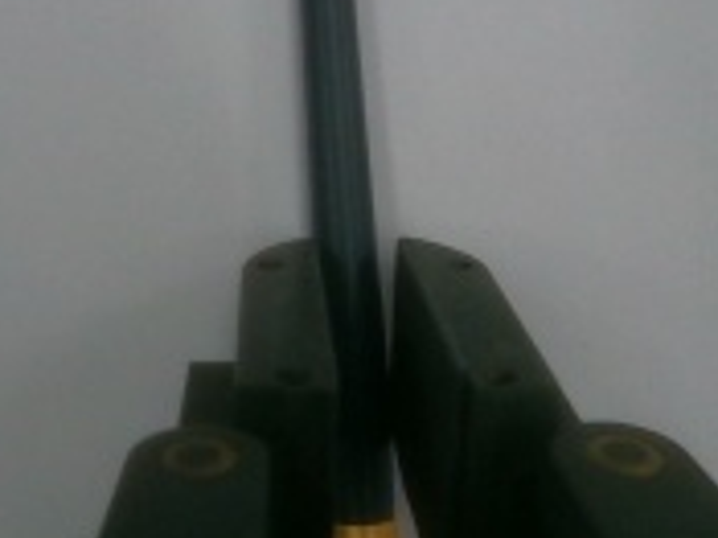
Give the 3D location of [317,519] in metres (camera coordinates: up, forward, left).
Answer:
(-0.021, 0.074, 0.004)

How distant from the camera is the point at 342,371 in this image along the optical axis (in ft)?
0.306

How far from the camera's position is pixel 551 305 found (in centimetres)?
11.5

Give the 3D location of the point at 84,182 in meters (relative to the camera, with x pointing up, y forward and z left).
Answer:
(0.011, 0.110, 0.035)

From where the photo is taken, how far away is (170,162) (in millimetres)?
111

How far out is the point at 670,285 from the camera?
117 millimetres

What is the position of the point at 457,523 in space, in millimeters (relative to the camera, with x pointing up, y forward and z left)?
(-21, 75, -8)

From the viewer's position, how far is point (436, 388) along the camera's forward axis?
0.079m

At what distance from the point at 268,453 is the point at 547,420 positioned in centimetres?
2.2

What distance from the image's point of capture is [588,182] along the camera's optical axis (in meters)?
0.116

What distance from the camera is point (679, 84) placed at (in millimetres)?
117

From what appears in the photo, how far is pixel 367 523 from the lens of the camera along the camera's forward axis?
0.093 metres

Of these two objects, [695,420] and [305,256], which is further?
[695,420]

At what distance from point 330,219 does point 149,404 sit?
0.113 feet

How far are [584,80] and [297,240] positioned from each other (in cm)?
4.3

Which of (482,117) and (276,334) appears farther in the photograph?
(482,117)

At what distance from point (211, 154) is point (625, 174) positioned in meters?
0.052

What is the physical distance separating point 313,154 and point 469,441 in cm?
4.5

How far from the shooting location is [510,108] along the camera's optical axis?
0.115 m

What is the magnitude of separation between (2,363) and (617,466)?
0.076 metres

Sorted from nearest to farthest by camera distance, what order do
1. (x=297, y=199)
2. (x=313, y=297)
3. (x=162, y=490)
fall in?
(x=162, y=490)
(x=313, y=297)
(x=297, y=199)

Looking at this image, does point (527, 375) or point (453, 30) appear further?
point (453, 30)

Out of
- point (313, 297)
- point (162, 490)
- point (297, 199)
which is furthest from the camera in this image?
point (297, 199)
